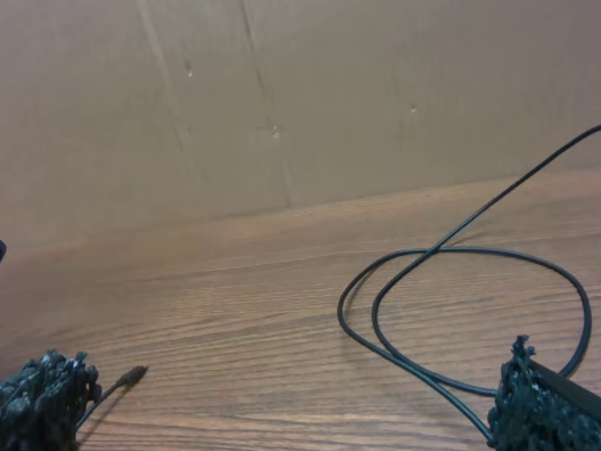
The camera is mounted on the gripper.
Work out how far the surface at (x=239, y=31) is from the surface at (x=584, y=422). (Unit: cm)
58.5 cm.
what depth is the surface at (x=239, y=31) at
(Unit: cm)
56.3 cm.
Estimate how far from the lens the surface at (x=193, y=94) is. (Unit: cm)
61.1 cm.
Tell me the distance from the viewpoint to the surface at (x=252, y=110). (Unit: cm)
60.7 cm.
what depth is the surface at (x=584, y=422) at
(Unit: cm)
7.0 cm.
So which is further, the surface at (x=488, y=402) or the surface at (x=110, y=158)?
The surface at (x=110, y=158).
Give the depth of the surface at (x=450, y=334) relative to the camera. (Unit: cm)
35.1 cm.
